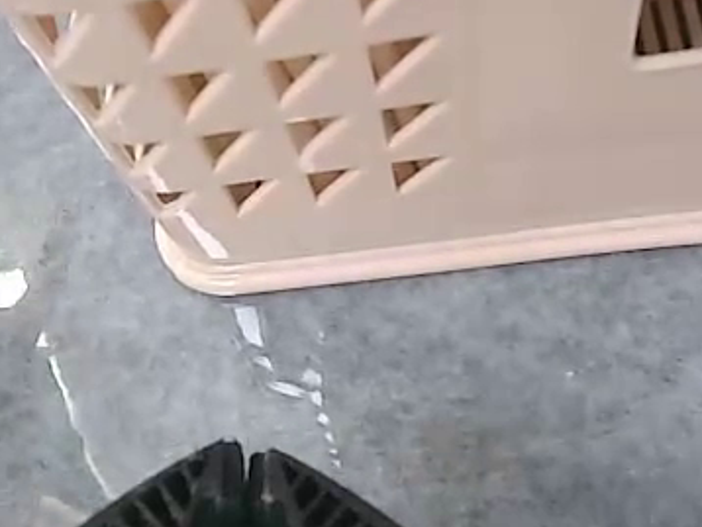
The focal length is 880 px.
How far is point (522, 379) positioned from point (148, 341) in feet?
0.27

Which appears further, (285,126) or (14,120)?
(14,120)

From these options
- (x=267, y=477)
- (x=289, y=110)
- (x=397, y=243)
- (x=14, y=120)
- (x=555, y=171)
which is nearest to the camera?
(x=267, y=477)

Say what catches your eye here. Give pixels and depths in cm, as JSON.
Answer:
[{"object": "basket", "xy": [497, 71], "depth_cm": 13.9}]

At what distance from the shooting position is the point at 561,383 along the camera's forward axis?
177mm

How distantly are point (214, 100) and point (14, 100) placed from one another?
120 mm

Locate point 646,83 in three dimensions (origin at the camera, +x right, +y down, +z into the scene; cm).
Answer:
(4.6, -2.8, 14.4)

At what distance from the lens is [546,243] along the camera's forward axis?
186 mm

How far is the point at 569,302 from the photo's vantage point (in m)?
0.18

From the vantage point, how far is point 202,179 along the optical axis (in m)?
0.16

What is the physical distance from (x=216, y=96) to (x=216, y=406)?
0.240ft

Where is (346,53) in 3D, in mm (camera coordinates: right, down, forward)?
(-1, -31, 133)

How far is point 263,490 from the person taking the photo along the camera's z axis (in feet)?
0.40

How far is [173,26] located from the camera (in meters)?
0.13

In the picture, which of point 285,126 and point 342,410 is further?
point 342,410

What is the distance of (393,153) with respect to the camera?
15.6cm

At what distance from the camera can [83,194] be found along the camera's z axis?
21.9 centimetres

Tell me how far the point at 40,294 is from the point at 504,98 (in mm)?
121
